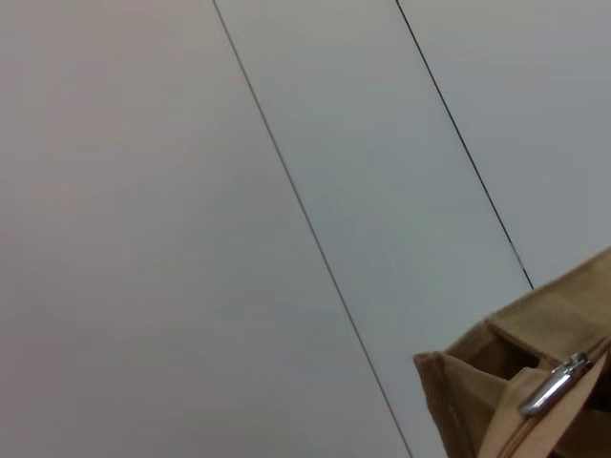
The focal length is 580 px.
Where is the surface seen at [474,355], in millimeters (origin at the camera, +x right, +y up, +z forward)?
(72, -51, 241)

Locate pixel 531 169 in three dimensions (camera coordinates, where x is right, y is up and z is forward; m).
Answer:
(0.341, 0.091, 0.861)

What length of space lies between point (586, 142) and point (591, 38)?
139mm

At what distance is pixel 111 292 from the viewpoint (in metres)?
0.452

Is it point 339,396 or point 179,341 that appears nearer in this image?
point 179,341

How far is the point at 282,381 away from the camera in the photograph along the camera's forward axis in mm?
525

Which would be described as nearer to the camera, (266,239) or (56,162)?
(56,162)

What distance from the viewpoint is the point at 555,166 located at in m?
0.841

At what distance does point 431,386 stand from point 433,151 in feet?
2.206

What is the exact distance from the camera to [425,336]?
0.676 meters

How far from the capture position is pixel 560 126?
83.0 centimetres

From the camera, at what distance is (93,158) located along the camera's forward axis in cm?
48.3

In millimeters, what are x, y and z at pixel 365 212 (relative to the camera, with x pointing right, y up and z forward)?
(79, 23, 693)

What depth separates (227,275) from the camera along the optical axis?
0.529 m

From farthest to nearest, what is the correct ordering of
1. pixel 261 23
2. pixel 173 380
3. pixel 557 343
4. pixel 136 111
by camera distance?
pixel 261 23, pixel 136 111, pixel 173 380, pixel 557 343

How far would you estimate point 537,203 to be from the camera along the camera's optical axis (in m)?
0.859

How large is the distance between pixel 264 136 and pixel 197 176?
0.375 ft

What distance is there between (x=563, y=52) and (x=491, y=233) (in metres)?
0.270

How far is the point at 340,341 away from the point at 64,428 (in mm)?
278

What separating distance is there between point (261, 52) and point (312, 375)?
0.374 metres

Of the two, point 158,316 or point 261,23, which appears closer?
point 158,316

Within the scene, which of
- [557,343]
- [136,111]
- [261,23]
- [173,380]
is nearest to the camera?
[557,343]

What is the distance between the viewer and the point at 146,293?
0.470 meters
